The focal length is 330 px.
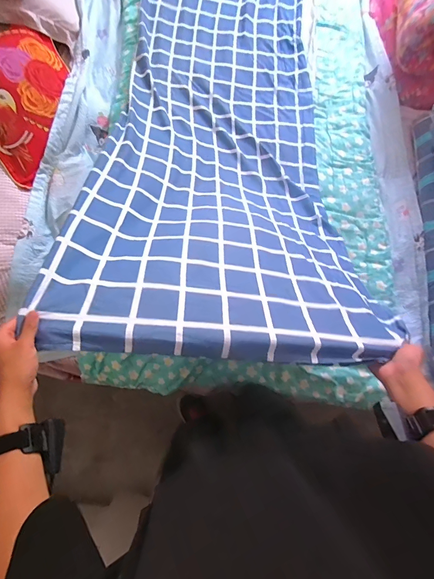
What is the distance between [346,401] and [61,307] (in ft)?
2.566

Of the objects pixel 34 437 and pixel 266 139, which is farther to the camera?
pixel 266 139

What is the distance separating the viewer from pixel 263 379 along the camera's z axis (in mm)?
922

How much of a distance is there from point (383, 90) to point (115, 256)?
1146mm

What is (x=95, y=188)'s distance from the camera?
68.6 centimetres

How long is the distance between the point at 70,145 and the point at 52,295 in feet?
2.321

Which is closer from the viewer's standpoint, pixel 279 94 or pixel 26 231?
pixel 26 231

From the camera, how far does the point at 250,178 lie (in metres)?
1.004

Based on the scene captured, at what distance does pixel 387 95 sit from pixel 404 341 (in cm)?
99.9

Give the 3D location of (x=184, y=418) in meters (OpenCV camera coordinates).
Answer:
(-0.129, 0.498, 1.255)

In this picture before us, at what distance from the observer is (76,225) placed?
59.9 cm

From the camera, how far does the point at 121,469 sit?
1166 millimetres

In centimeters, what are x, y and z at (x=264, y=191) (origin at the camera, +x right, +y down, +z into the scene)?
(13.7, -29.2, 99.6)

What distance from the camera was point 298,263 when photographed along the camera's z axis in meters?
0.732

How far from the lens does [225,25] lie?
47.95 inches

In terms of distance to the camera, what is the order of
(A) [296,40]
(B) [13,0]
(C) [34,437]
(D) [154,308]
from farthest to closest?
(A) [296,40] → (B) [13,0] → (D) [154,308] → (C) [34,437]

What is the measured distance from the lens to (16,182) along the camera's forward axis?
2.955 ft

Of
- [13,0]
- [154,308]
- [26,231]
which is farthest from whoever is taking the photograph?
[13,0]

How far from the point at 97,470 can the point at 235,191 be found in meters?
1.062

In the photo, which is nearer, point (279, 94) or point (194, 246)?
point (194, 246)

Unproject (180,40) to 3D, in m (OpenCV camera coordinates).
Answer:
(-0.137, -0.891, 1.169)

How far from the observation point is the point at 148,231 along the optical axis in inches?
27.88

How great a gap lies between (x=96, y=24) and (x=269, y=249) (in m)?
1.108
